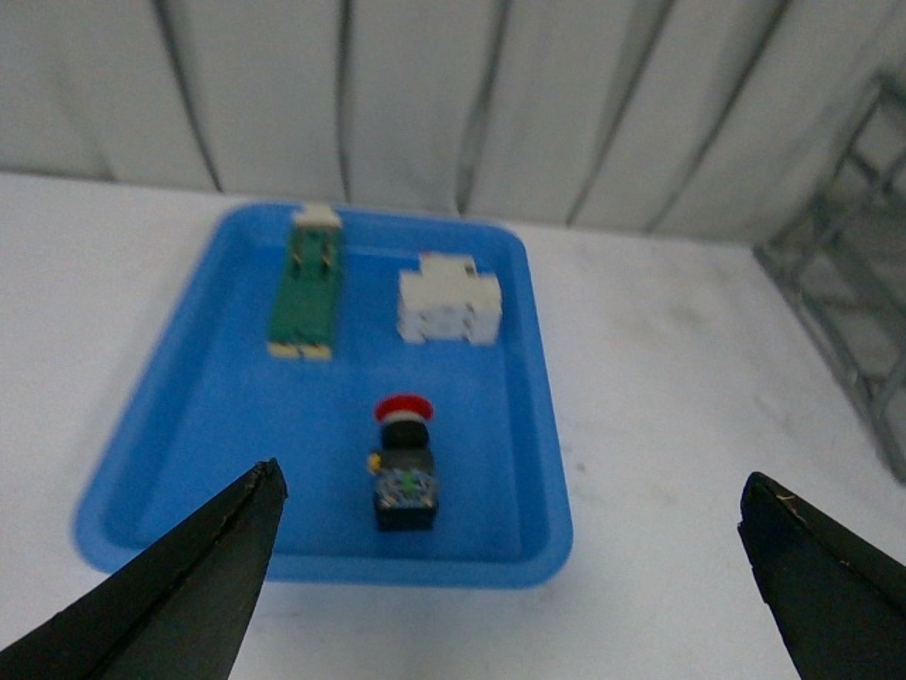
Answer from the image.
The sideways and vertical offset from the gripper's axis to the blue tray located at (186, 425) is 17.6 cm left and 15.0 cm down.
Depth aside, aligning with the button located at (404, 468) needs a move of 3.5 cm left and 13.9 cm down.
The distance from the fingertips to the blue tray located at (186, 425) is 30.9 cm.
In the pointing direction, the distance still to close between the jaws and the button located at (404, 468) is 15.5 cm.
